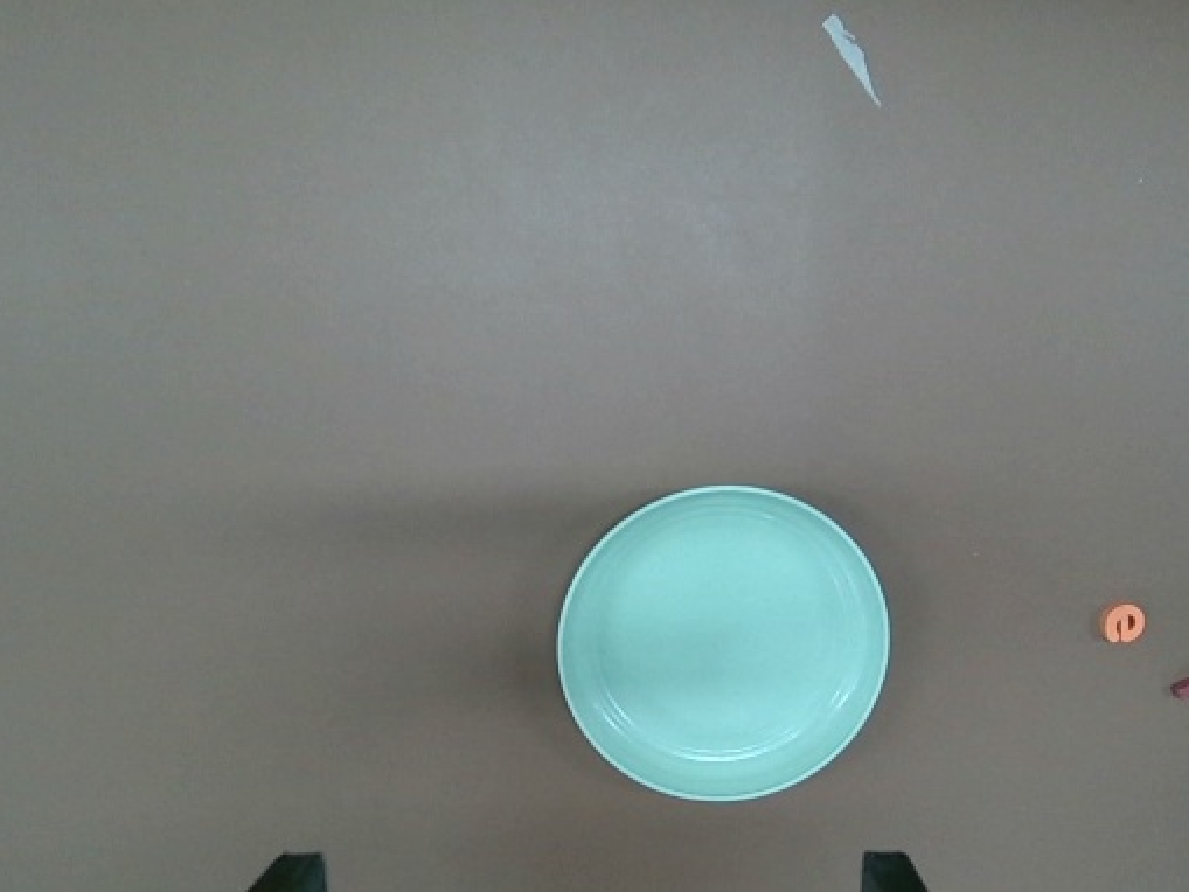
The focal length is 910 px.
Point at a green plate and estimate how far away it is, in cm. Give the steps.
Pixel: (722, 624)
Edges: (559, 643), (888, 643)
Apparent size = 888 - 559 = 329 px
Actual size ~ 19.7 cm
Depth = focal length * actual size / apparent size = 910 * 19.7 / 329 = 54.5 cm
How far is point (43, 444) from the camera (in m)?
0.518
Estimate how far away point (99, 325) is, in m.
0.506
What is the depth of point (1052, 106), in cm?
50.8
